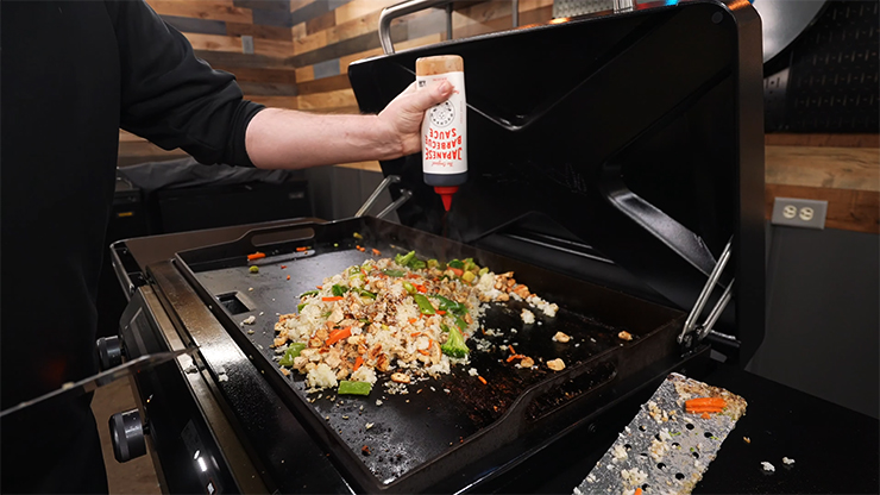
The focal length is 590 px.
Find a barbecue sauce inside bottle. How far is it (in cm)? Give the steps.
Location: (444, 126)
Opposite edges: (441, 55), (447, 211)
Apparent span = sqrt((447 - 441)^2 + (211 - 55)^2) = 156 px
True span: about 22.0 cm
Depth = focal length * true span / apparent span = 590 * 22.0 / 156 = 83.2 cm
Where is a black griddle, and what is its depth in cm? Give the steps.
Location: (429, 403)
Opposite edges: (180, 268), (672, 357)
Apparent span = sqrt((672 - 180)^2 + (357 - 268)^2) = 500 px
True span: about 64.5 cm
Depth = focal length * true span / apparent span = 590 * 64.5 / 500 = 76.1 cm
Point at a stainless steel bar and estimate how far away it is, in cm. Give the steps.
Location: (708, 293)
Opposite edges: (680, 342), (733, 239)
Apparent span = sqrt((733 - 680)^2 + (342 - 239)^2) = 116 px
True span: about 14.9 cm
Depth = focal length * true span / apparent span = 590 * 14.9 / 116 = 75.8 cm
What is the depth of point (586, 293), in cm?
95.8
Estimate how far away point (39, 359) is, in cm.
64.5
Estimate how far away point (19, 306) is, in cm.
61.9
